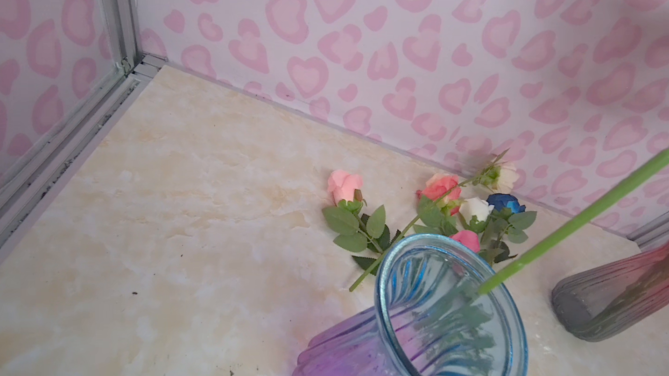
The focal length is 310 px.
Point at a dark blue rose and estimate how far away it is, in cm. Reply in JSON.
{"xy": [502, 200], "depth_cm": 57.8}
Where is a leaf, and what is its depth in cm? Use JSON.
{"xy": [341, 219], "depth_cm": 45.3}
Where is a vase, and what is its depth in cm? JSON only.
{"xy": [437, 342], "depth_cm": 21.2}
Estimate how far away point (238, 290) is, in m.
0.37
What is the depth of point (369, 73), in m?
0.56
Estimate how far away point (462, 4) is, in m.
0.47
